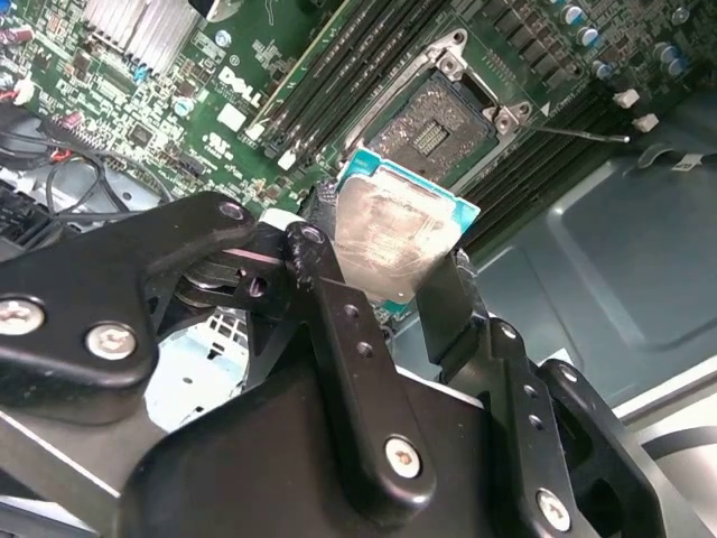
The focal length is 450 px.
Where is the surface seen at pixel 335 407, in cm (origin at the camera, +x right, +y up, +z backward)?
(-0.3, -2.2, -6.9)

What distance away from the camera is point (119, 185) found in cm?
29.6

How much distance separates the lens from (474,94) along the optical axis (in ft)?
0.810

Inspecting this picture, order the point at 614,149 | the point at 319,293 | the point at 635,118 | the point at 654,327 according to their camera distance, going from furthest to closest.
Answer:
the point at 614,149 > the point at 635,118 > the point at 654,327 > the point at 319,293

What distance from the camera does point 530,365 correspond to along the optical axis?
0.114 m

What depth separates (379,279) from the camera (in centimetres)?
15.4

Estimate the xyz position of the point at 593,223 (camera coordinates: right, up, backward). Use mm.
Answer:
(138, 25, -257)

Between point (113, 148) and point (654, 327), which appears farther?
point (113, 148)

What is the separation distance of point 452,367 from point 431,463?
5.9cm

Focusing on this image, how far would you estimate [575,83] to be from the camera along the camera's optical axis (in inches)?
9.59

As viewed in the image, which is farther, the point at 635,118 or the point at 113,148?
the point at 113,148

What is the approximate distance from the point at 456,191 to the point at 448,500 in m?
0.234

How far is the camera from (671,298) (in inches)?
7.72

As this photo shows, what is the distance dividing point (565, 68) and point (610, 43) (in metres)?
0.024

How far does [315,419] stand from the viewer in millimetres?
69

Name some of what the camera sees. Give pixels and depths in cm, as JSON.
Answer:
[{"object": "thin locking lever", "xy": [583, 133], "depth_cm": 25.5}, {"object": "square black socket", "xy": [431, 118], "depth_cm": 25.3}, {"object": "cpu", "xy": [392, 230], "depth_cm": 14.2}]

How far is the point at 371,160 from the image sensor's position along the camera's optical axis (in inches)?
5.23

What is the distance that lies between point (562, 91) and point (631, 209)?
2.96 inches
